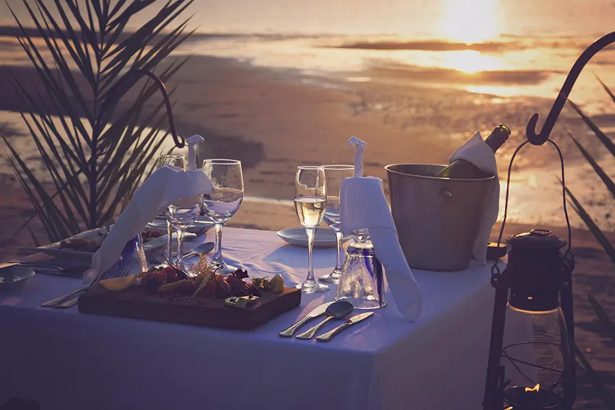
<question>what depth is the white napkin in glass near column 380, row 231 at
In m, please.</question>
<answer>1.669</answer>
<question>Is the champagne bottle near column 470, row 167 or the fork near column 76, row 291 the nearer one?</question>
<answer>fork</answer>
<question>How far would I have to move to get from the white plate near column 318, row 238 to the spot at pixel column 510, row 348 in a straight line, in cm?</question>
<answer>44.8</answer>
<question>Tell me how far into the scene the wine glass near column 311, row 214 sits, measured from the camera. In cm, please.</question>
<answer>173.8</answer>
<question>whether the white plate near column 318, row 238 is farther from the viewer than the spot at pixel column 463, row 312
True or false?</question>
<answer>true</answer>
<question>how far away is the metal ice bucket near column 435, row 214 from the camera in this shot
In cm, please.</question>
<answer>189.3</answer>
